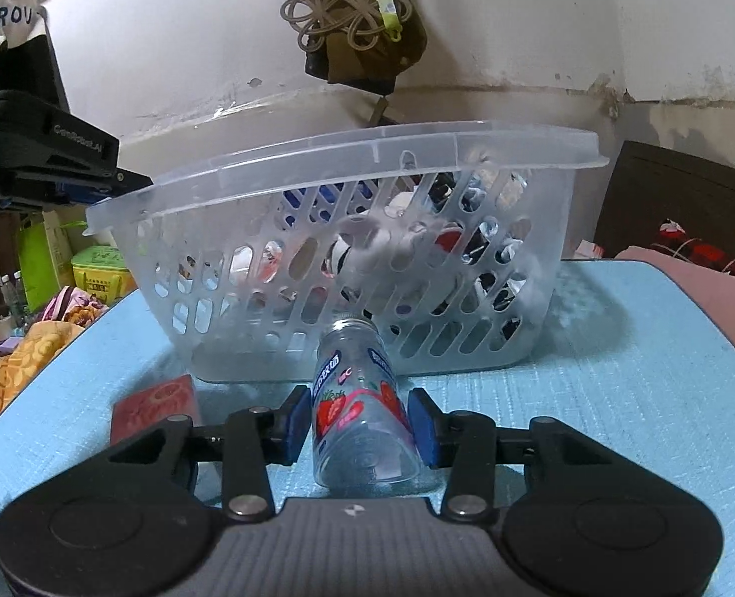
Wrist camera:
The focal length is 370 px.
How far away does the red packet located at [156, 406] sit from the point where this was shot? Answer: 15.8 cm.
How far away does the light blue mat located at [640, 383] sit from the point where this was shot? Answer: 16.1 cm.
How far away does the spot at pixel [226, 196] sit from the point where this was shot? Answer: 14.0 cm.
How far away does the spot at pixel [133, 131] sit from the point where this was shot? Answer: 84.9 cm.
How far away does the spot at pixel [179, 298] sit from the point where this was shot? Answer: 18.4 cm.
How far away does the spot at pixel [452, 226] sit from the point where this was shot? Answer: 15.4 cm.
